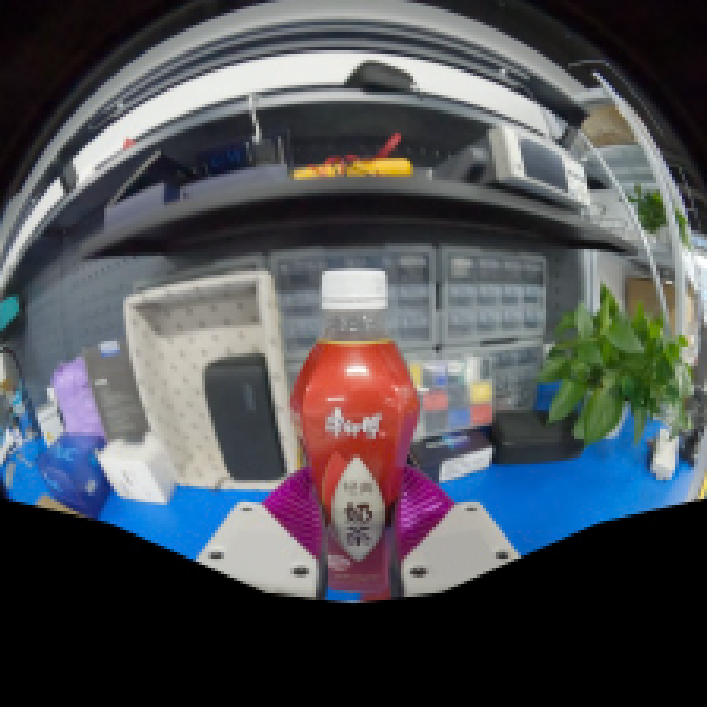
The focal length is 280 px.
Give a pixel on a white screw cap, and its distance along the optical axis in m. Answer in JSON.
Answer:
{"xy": [355, 295], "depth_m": 0.095}

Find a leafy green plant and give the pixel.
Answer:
(620,364)

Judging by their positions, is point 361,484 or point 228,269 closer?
point 361,484

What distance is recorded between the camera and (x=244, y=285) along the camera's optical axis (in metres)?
0.364

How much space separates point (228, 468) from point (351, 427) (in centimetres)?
42.1

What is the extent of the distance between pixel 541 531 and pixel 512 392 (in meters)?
0.349

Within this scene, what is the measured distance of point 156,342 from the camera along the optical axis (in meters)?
0.395

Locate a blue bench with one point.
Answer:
[585, 490]

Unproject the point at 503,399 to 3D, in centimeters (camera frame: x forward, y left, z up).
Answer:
(54.7, -33.1, -10.6)

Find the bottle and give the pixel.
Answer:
[355,437]

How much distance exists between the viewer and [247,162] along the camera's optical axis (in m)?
0.410

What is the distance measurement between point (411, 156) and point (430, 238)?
217 millimetres

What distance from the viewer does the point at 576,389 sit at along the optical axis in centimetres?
36.7

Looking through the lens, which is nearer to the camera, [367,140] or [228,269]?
[228,269]

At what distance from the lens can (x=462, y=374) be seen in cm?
46.5

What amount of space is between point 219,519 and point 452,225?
760 mm

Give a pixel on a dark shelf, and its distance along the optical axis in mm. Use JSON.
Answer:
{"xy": [332, 197], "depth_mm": 306}

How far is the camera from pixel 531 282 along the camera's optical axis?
48.5 cm

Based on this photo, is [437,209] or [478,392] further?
[478,392]

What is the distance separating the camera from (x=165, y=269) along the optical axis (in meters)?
0.544

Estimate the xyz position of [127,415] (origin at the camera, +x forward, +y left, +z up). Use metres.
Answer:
(0.387, 0.447, -0.124)

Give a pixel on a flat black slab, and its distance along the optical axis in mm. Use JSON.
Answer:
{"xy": [244, 415], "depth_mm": 378}

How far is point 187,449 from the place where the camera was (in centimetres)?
45.7
